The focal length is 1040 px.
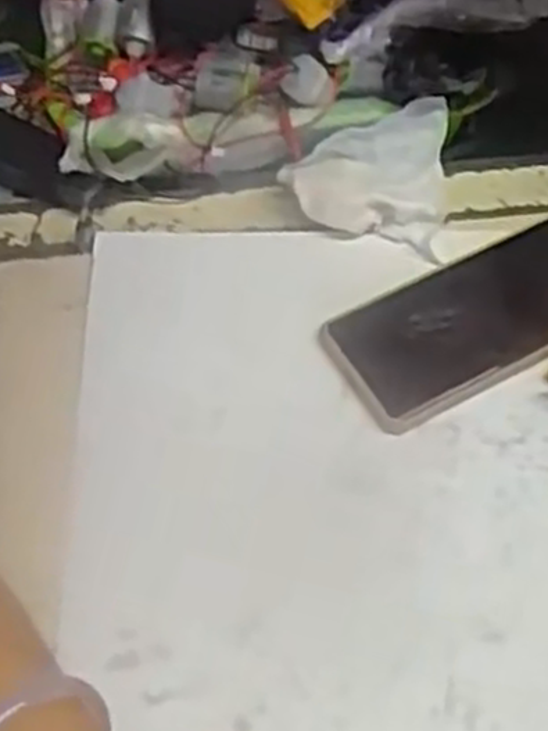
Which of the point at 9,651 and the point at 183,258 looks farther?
the point at 183,258

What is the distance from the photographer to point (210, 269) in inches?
23.30

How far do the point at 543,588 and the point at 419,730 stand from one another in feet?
0.308

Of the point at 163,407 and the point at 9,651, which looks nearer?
the point at 9,651

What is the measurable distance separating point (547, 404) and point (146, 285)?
9.04 inches

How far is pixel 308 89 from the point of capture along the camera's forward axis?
586 mm

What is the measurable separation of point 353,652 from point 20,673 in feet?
0.494

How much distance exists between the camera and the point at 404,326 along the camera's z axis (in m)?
0.570

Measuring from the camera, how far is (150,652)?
1.498ft

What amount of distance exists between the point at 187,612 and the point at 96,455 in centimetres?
9.6

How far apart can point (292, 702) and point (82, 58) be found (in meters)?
0.374

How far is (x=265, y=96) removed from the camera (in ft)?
1.932

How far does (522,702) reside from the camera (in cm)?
46.7

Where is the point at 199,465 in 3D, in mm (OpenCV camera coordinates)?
(-37, 50, 523)

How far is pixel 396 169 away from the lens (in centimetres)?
61.1

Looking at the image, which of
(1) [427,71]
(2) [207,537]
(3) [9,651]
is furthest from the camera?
(1) [427,71]

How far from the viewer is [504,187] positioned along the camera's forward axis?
63.7 cm

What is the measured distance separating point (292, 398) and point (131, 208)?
16.3 centimetres

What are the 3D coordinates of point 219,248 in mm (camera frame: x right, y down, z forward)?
(-31, -68, 601)

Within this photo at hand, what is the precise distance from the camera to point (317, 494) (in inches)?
20.32

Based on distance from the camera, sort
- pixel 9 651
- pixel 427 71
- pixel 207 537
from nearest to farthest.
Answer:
pixel 9 651, pixel 207 537, pixel 427 71

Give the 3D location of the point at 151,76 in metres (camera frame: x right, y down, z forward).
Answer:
(-0.071, -0.168, 0.604)

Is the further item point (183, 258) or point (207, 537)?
point (183, 258)
